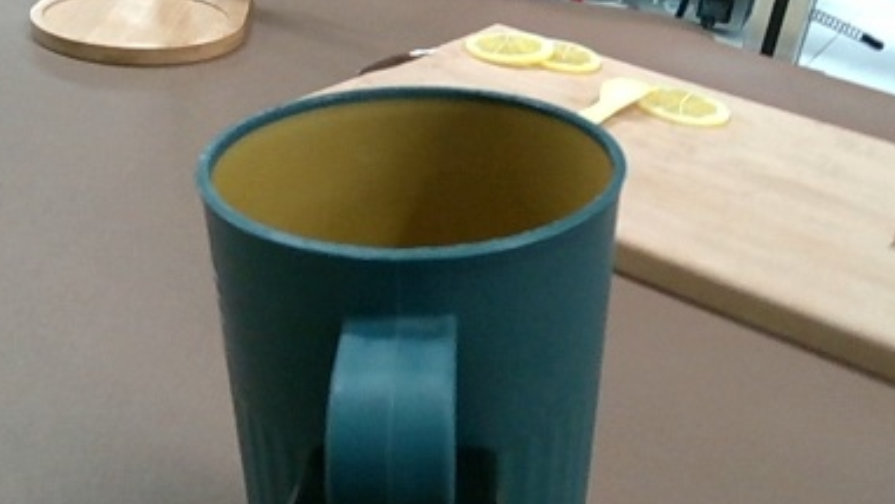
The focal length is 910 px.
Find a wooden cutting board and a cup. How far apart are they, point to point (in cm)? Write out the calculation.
Wooden cutting board: pixel (814, 230), depth ≈ 43.2 cm
Cup: pixel (401, 364), depth ≈ 12.5 cm
Gap in the image plane ≈ 17.7 cm
Depth gap = 43.2 - 12.5 = 30.7 cm
Straight-line distance = √(gap in the image plane² + depth gap²) = √(17.7² + 30.7²) = 35.4 cm
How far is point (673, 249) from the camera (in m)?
0.400
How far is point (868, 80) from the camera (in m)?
0.767
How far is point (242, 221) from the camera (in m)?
0.143
